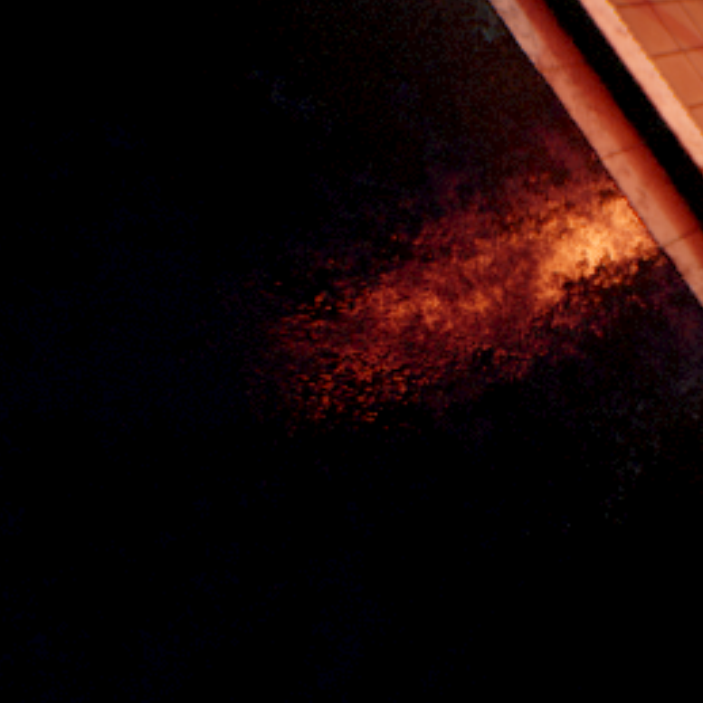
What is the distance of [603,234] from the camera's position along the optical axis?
3943 millimetres

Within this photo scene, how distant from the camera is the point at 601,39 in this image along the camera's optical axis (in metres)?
4.38

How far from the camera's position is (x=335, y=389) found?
2.95 metres

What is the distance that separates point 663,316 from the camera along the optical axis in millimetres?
3857

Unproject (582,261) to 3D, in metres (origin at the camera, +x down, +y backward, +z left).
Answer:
(-0.40, -3.78, -1.05)

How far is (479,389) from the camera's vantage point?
3196 millimetres

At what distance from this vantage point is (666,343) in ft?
12.4

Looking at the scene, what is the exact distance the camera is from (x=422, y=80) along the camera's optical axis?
12.8 ft

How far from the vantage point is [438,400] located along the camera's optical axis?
310 centimetres

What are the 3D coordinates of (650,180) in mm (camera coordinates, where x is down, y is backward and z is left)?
(-886, -4285, -1558)

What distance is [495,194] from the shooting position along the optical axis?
12.3ft
